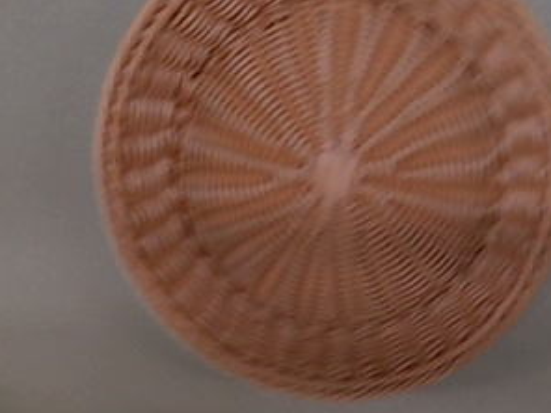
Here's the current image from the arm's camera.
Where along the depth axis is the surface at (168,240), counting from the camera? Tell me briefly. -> Around 500 millimetres.
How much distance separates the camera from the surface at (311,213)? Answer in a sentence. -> It's 495 millimetres away.
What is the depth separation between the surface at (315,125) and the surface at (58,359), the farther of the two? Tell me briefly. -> 77 millimetres, approximately.
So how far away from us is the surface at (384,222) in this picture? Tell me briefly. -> Somewhere near 486 millimetres.
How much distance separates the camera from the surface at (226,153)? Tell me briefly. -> 500 millimetres.
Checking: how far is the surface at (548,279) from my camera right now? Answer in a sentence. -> The camera is 479 millimetres from the surface at (548,279).
